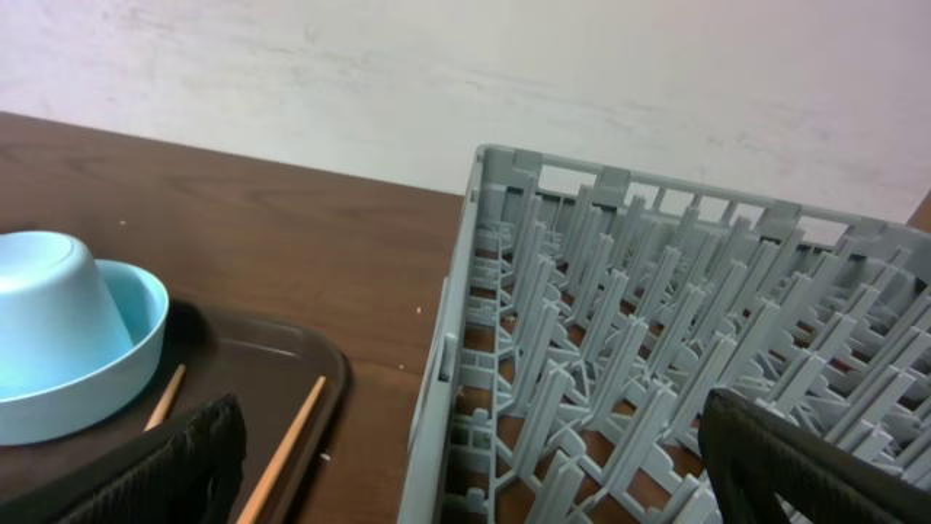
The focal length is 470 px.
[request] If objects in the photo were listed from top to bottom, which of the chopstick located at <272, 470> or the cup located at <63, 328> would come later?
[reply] The chopstick.
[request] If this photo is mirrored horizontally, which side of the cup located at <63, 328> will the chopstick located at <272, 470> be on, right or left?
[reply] Left.
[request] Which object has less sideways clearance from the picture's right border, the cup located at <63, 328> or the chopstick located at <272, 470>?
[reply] The chopstick.
